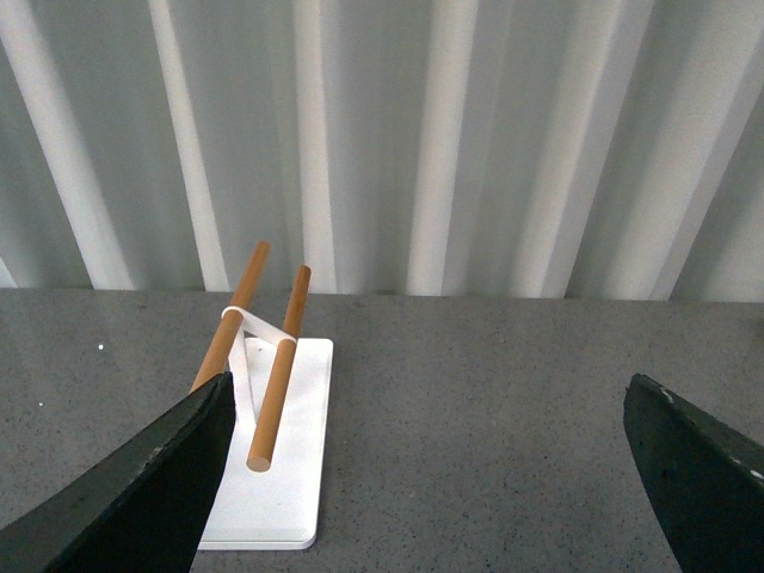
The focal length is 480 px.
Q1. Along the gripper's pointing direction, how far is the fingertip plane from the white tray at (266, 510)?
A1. 17.0 centimeters

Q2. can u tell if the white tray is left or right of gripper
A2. left

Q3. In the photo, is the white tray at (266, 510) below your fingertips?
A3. yes

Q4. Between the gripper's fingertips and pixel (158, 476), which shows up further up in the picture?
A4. the gripper's fingertips

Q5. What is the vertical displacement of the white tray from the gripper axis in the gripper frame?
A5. down: 27.8 centimeters

